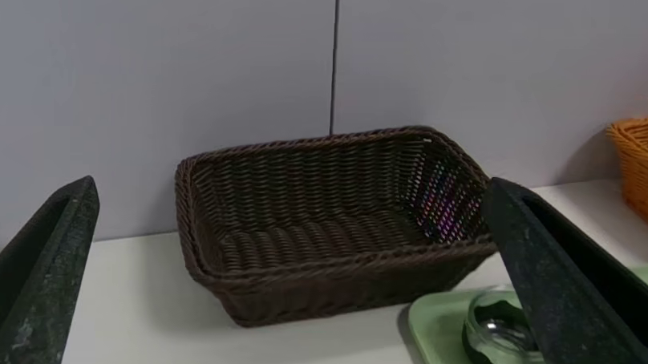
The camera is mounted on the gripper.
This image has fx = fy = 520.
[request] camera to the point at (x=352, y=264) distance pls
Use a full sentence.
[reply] The point at (x=352, y=264) is at a depth of 16.7 inches.
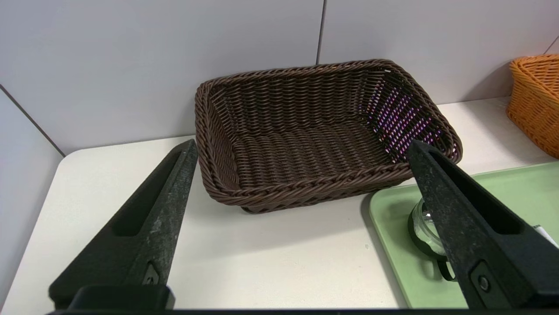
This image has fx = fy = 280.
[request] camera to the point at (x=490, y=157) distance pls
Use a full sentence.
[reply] The point at (x=490, y=157) is at a depth of 17.3 inches.
